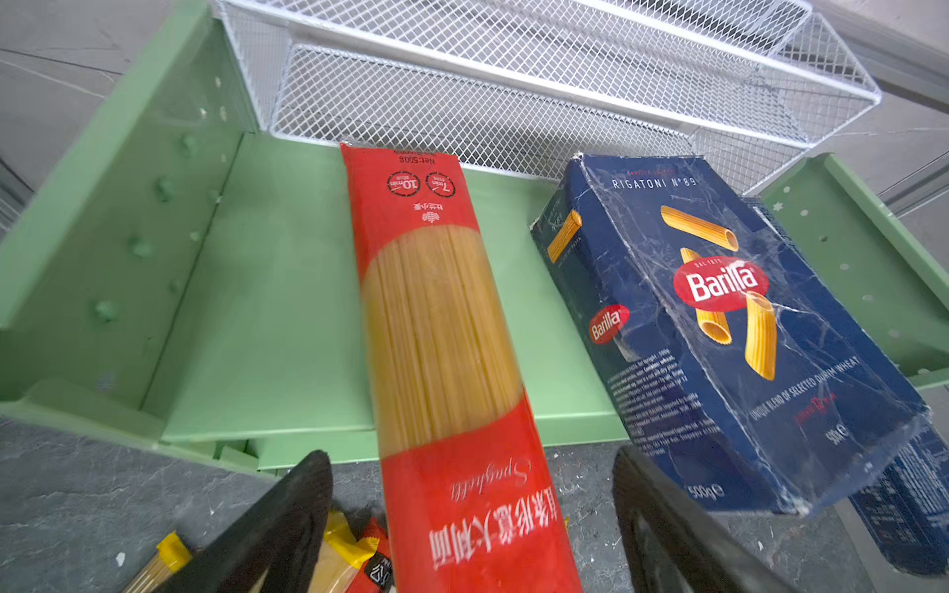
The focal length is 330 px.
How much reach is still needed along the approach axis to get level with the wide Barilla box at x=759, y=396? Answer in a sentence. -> Moving straight along its axis, the tool tip reaches the level of the wide Barilla box at x=759, y=396 after 0.060 metres.
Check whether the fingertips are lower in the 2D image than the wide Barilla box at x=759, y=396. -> Yes.
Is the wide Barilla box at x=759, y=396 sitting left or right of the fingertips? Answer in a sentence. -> Horizontally, the wide Barilla box at x=759, y=396 is offset from the gripper to the right.
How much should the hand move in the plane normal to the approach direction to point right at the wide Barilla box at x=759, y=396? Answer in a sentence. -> The alignment correction needed for the wide Barilla box at x=759, y=396 in the gripper's frame is 0.143 metres right and 0.034 metres down.
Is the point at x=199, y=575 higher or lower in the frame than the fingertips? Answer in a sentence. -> The point at x=199, y=575 is lower in the frame.
